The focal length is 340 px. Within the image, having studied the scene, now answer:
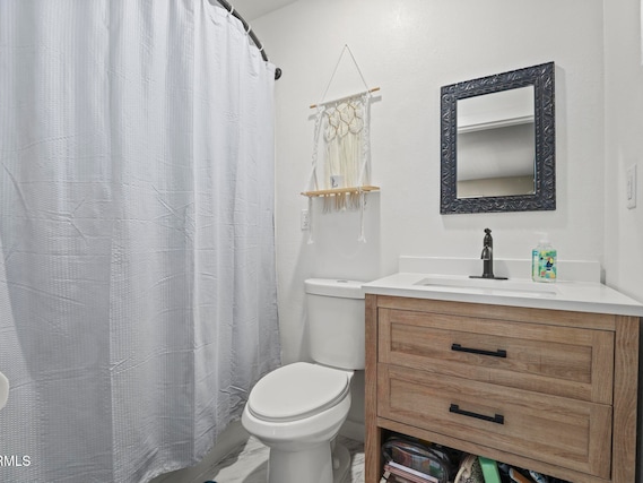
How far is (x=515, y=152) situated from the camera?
1483 mm

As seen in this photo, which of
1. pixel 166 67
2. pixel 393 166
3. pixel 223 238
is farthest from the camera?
pixel 393 166

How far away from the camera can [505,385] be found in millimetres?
1086

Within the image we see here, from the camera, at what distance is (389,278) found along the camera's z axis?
1494mm

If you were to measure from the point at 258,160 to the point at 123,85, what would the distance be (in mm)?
750

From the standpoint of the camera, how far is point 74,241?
0.93 metres

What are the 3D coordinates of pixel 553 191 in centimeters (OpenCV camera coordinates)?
(93, -20, 141)

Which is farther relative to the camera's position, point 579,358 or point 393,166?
point 393,166

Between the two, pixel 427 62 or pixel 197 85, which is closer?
pixel 197 85

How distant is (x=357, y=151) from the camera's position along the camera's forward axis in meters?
1.81

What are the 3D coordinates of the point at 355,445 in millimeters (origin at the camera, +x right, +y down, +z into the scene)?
(173, 1054, 1783)

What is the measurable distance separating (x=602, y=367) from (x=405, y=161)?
110 cm

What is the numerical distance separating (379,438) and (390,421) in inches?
4.1

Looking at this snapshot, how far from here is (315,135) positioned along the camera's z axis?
1941 millimetres

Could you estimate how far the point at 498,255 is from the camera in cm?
150

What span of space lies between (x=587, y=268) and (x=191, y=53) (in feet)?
5.60

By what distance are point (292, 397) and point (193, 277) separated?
59 cm

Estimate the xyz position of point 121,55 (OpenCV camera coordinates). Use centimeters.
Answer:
(-62, -57, 104)

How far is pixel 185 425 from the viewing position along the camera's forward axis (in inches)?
47.8

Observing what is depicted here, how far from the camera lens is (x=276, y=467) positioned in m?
1.30

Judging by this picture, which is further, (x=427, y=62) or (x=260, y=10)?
(x=260, y=10)

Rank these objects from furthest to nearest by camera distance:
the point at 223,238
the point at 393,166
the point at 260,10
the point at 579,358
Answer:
the point at 260,10
the point at 393,166
the point at 223,238
the point at 579,358

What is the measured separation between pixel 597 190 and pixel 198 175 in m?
1.53
